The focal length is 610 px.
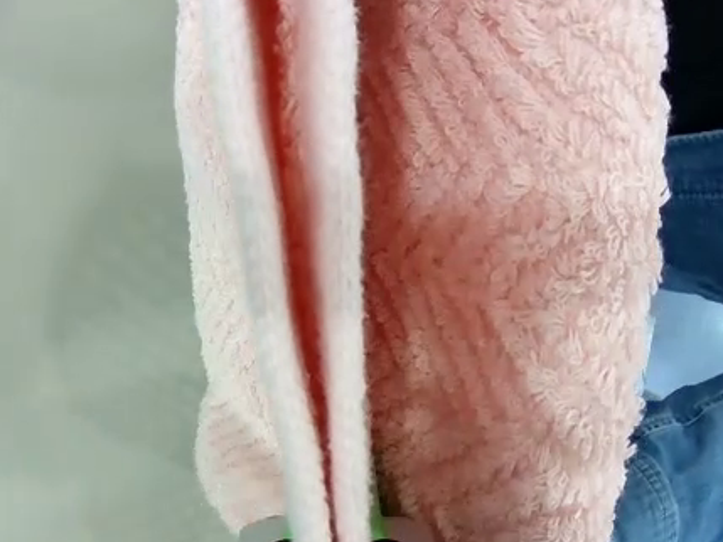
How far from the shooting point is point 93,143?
0.47m

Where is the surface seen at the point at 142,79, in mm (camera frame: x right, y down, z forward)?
(-181, -165, 477)

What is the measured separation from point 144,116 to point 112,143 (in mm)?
35

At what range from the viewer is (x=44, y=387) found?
497 millimetres

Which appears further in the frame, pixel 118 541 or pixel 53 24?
pixel 118 541

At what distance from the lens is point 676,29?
39.9cm

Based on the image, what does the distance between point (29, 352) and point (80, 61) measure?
260 mm

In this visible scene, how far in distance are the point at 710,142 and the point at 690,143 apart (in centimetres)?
1.9

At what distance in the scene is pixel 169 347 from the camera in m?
0.53

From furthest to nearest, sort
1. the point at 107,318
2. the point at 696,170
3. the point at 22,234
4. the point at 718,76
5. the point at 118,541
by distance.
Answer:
the point at 118,541 > the point at 107,318 > the point at 22,234 > the point at 696,170 > the point at 718,76

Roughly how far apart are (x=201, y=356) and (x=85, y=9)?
32.7 cm

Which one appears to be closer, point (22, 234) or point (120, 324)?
point (22, 234)

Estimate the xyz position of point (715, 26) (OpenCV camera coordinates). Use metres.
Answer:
(0.259, -0.183, 0.370)

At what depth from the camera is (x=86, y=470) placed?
52.5cm

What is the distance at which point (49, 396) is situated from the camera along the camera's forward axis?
1.643 ft

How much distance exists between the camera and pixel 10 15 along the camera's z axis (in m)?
0.42

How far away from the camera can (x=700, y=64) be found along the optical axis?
0.39 m
